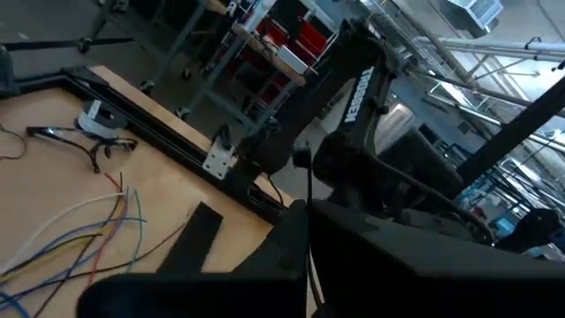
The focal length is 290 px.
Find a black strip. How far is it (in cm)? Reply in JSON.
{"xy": [183, 261], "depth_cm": 37.8}
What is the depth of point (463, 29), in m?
3.706
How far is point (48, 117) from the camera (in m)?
0.414
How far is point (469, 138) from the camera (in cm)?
449.2
